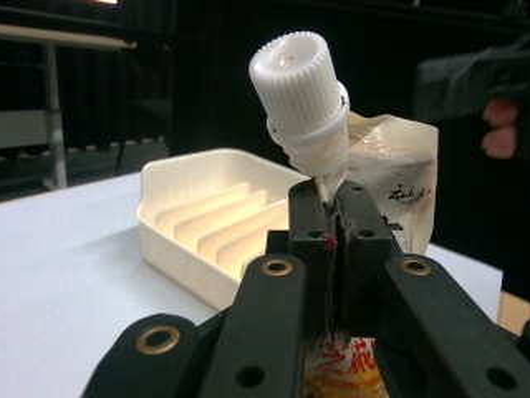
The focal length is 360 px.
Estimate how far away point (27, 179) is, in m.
1.773
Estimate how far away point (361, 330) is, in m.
0.083
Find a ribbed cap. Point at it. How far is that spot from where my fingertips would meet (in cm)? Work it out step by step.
Where the fingertips would meet: at (322, 223), depth ~ 11.4 cm
Ribbed cap: at (292, 73), depth ~ 7.6 cm
Ahead = object depth - fingertip depth = 7.6 - 11.4 = -3.8 cm
Right of the fingertips ~ -0.9 cm
Down from the fingertips ~ -3.4 cm
Distance = sqrt(ahead**2 + right**2 + down**2) = sqrt((-3.8)**2 + (-0.9)**2 + (-3.4)**2) = 5.2 cm
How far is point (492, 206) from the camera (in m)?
0.916
